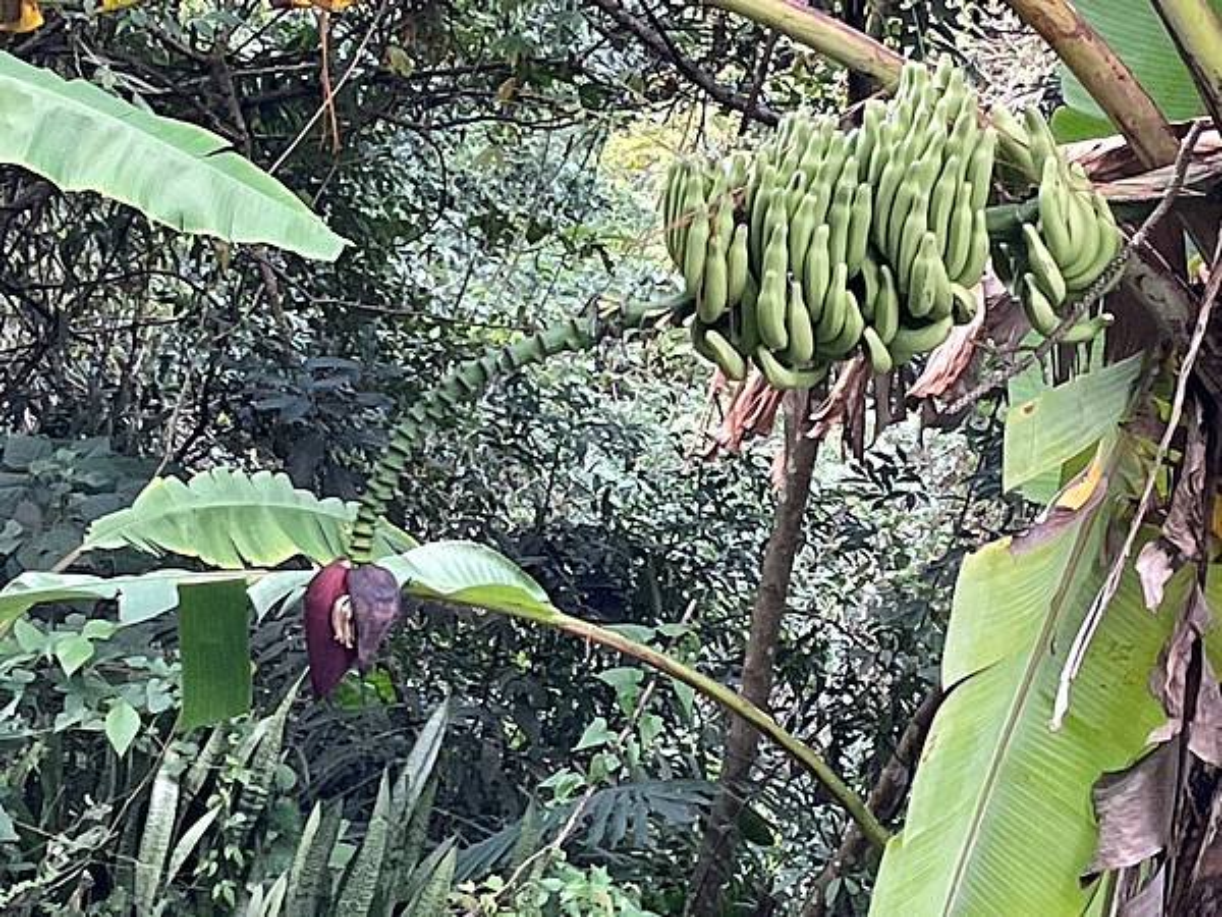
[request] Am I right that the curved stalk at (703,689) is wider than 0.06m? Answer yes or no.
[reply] no
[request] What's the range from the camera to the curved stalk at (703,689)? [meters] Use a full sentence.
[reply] The depth at the curved stalk at (703,689) is 3.25m.
